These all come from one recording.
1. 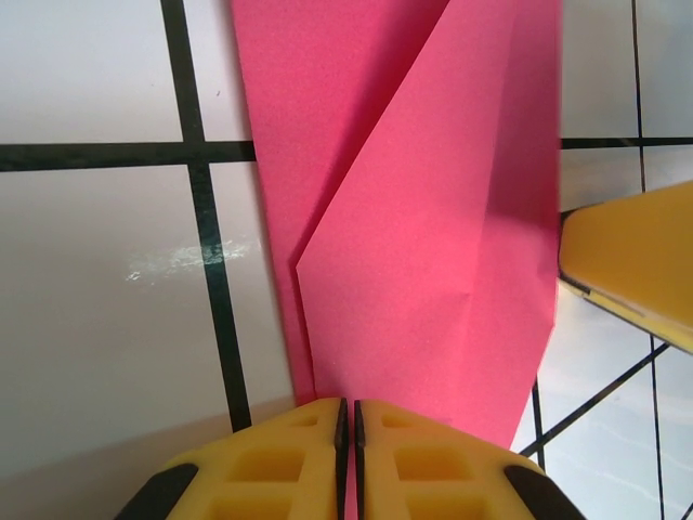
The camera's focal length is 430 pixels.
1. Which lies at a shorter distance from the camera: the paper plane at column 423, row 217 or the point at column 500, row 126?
I'd say the paper plane at column 423, row 217.
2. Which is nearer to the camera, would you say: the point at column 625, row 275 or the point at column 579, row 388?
the point at column 625, row 275
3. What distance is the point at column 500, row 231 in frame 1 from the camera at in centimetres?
Its depth is about 12.5 centimetres.
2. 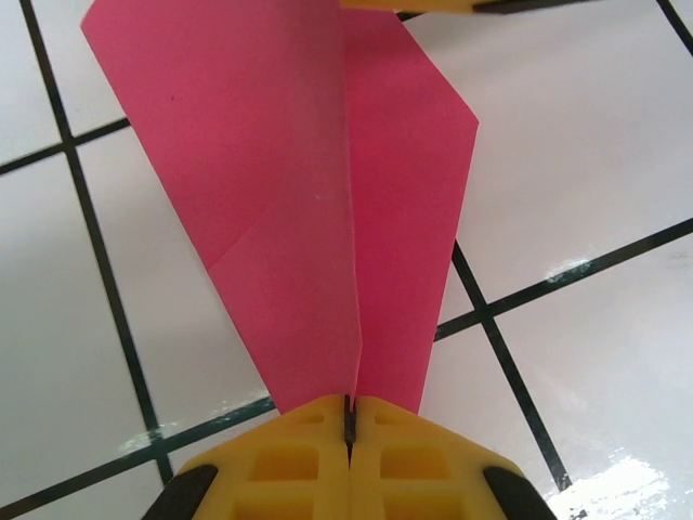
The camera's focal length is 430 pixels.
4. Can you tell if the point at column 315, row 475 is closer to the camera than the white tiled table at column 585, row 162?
yes
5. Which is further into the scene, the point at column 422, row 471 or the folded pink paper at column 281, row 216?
It would be the folded pink paper at column 281, row 216.
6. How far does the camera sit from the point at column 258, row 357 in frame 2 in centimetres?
Roughly 12.3 centimetres.
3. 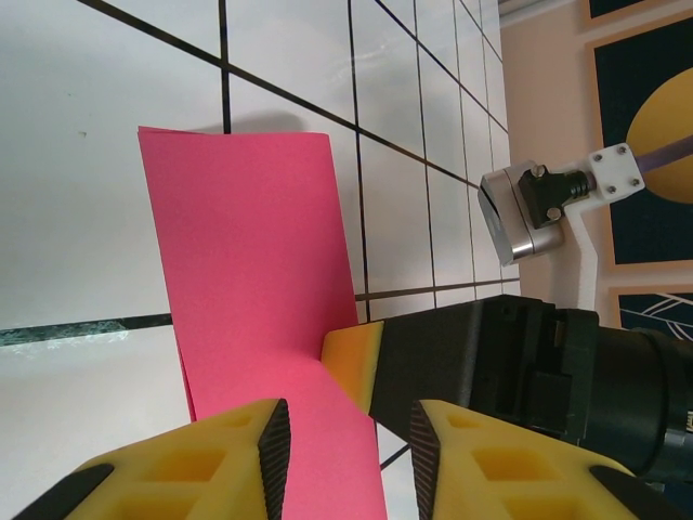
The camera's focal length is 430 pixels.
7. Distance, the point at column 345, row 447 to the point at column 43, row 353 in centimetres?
My estimate is 13.3 centimetres.
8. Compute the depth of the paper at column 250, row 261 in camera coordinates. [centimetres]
17.3 centimetres from the camera.
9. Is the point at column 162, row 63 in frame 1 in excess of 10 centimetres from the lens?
no
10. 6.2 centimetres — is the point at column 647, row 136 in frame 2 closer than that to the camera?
no
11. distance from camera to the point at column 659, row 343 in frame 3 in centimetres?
It's 16.6 centimetres away.
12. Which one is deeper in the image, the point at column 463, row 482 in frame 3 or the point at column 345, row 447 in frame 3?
My answer is the point at column 345, row 447 in frame 3.
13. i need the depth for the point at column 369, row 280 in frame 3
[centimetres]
It's about 25.5 centimetres away.
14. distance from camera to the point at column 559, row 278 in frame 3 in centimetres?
Around 17.7 centimetres.
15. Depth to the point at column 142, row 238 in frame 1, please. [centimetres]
About 7.2 centimetres from the camera.
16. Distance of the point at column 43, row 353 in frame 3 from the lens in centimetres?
The point at column 43, row 353 in frame 3 sits about 11.4 centimetres away.
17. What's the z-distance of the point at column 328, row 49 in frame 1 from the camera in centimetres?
It's 9.0 centimetres away.
